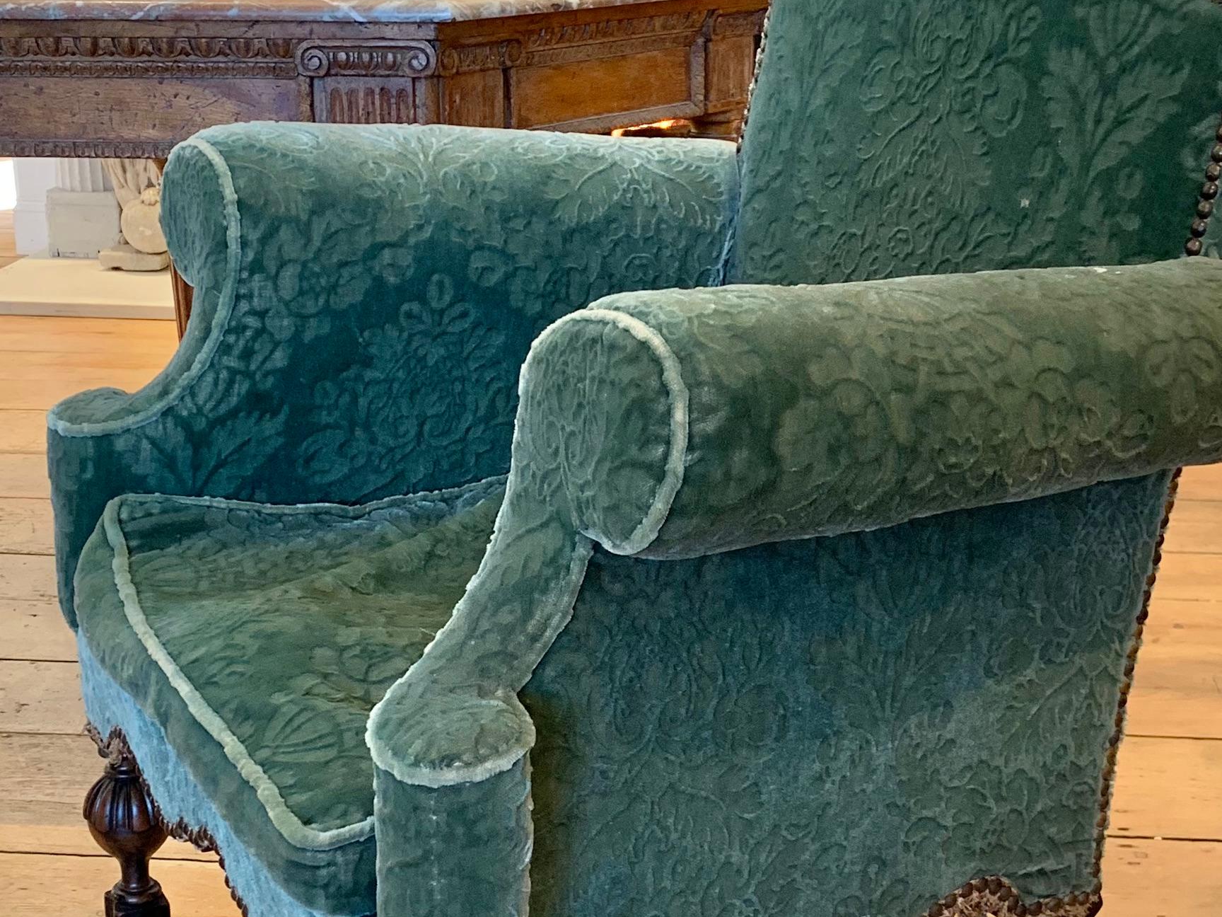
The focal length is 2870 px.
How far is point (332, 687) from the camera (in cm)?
215.1
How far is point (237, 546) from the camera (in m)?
2.455
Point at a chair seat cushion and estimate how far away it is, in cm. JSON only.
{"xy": [278, 652], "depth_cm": 220.1}
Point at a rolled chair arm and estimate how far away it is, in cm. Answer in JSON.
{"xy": [766, 470], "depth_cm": 186.7}
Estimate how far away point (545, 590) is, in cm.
195.5
